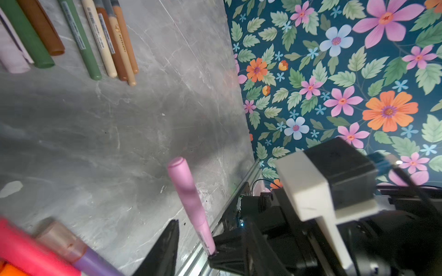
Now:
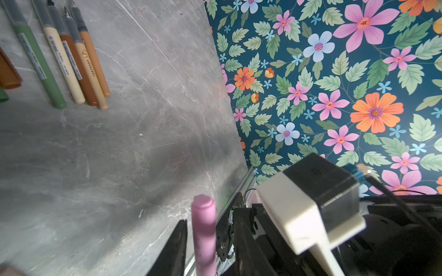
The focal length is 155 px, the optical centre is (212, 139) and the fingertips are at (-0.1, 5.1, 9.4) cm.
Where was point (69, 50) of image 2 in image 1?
[104, 23]
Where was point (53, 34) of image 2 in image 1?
[90, 6]
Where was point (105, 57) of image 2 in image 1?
[133, 34]
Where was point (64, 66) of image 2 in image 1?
[99, 39]
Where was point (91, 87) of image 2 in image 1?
[122, 62]
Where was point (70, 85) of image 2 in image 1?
[104, 58]
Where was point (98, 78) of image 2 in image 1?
[128, 54]
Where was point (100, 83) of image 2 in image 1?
[130, 59]
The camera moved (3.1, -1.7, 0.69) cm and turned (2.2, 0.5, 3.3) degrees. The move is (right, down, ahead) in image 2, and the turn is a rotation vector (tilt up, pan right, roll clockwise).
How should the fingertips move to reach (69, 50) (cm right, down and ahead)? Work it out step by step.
Same point in image 1: (104, 23)
Lens distortion: small
Corrected for the turn = (104, 23) rotated by (-2.2, -0.5, -3.3) degrees = (99, 38)
Disparity in x = 99 - 69 = 30 px
Pixels from centre = 99 - 212 = -113 px
Depth = (focal length × move right - pixels from centre × move ahead) / disparity = (155 × 3.1 - (-113) × 0.69) / 30 = (480.5 - (-77.97)) / 30 = 558.47 / 30 = 18.6 cm
Right of the camera ≈ -17.1 cm
Down from the camera ≈ -10.1 cm
Offset = (right, down, depth) - fingertips = (-17.1, -10.1, 18.6) - (-0.1, 5.1, 9.4) = (-17.0, -15.2, 9.2) cm
Between the fingers? no
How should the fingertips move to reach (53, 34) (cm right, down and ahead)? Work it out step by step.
Same point in image 1: (90, 6)
Lens distortion: small
Corrected for the turn = (90, 6) rotated by (-2.2, -0.5, -3.3) degrees = (84, 22)
Disparity in x = 84 - 53 = 31 px
Pixels from centre = 84 - 212 = -128 px
Depth = (focal length × move right - pixels from centre × move ahead) / disparity = (155 × 3.1 - (-128) × 0.69) / 31 = (480.5 - (-88.32)) / 31 = 568.82 / 31 = 18.3 cm
Right of the camera ≈ -18.8 cm
Down from the camera ≈ -11.8 cm
Offset = (right, down, depth) - fingertips = (-18.8, -11.8, 18.3) - (-0.1, 5.1, 9.4) = (-18.7, -16.9, 8.9) cm
Between the fingers? no
